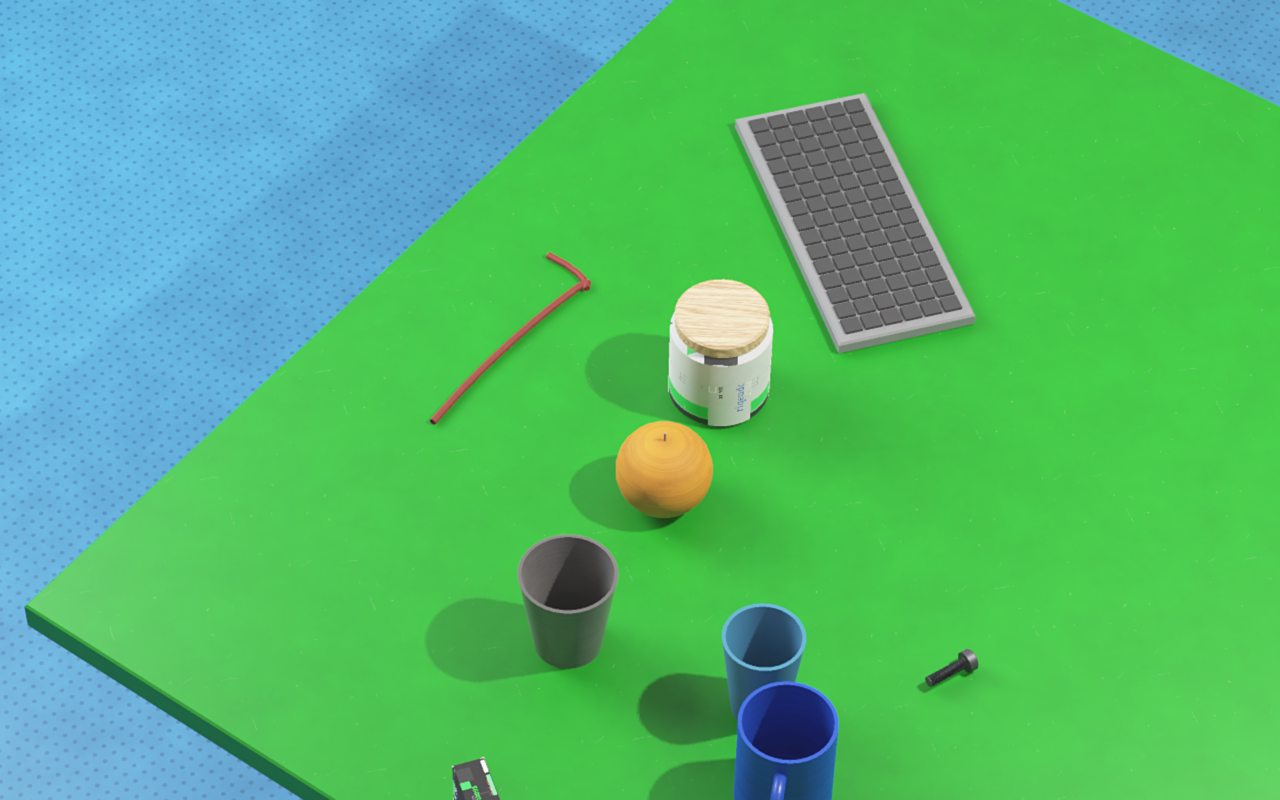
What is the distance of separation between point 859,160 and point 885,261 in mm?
131

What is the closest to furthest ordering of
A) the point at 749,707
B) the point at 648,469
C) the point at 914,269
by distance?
the point at 749,707, the point at 648,469, the point at 914,269

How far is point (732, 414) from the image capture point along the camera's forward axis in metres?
3.143

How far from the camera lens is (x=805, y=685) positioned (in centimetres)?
285.2

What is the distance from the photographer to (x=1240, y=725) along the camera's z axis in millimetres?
2954

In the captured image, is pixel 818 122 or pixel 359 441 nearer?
pixel 359 441

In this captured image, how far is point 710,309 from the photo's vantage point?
3.110 metres

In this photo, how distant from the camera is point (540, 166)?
3.370 m

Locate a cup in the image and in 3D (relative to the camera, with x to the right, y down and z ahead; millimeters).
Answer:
(567, 597), at (-61, 165, 3003)

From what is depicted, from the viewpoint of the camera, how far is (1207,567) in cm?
306.3

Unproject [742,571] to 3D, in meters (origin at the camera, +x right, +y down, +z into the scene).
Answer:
(0.087, 0.146, 3.053)

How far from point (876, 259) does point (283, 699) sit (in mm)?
709

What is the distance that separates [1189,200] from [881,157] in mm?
290

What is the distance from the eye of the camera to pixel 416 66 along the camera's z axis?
14.226 feet

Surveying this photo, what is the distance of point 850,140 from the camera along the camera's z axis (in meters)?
3.374

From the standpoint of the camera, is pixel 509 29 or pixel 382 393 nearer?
pixel 382 393

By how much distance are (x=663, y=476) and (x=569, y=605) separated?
0.447 feet

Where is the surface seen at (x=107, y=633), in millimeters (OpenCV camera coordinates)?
(-445, 195, 3000)
